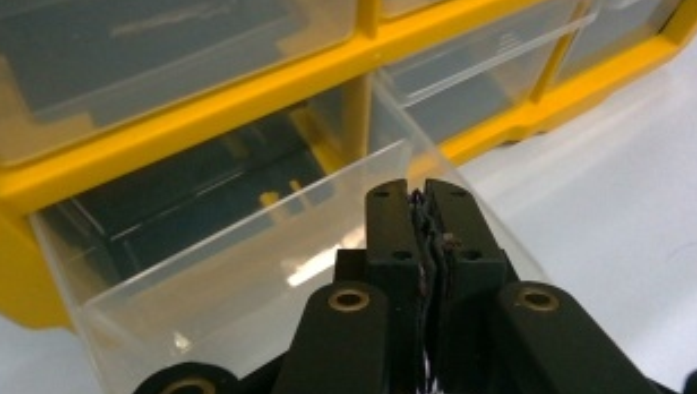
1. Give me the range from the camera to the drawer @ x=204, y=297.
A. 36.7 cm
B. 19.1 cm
B
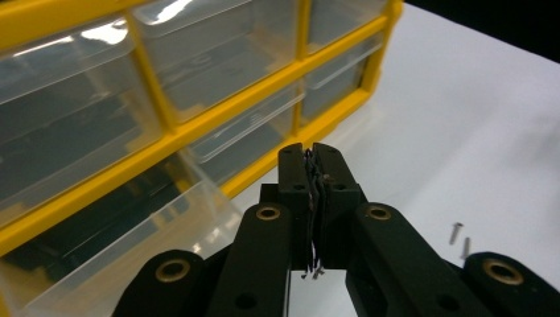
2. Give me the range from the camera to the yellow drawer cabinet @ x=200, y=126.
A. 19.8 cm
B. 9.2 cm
A
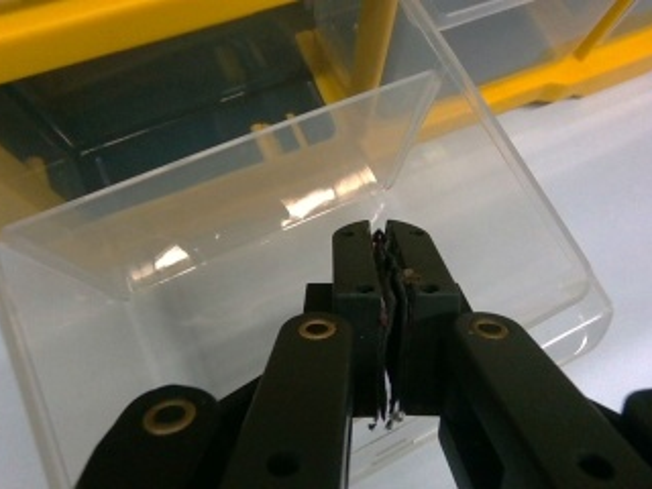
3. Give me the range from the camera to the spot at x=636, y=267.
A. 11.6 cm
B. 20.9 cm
B
